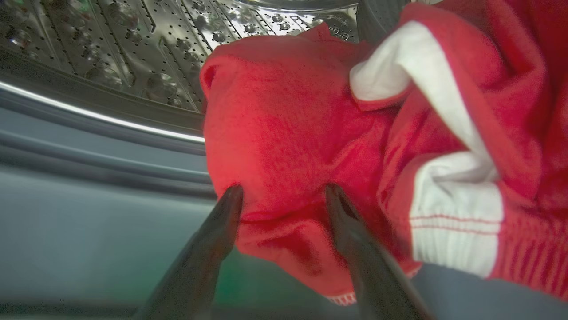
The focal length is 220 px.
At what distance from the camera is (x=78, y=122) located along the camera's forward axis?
0.389ft

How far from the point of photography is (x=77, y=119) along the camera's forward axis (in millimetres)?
118

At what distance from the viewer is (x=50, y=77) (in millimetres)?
122
